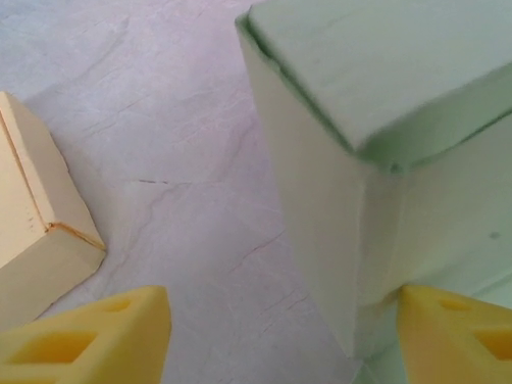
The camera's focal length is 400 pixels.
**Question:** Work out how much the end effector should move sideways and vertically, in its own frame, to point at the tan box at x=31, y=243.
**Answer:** Left: 10.9 centimeters, down: 3.8 centimeters

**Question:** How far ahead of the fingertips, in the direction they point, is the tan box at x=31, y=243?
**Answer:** Approx. 7.0 centimeters

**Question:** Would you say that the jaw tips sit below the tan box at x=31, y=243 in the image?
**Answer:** Yes

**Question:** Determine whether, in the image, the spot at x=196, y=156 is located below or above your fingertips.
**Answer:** Above

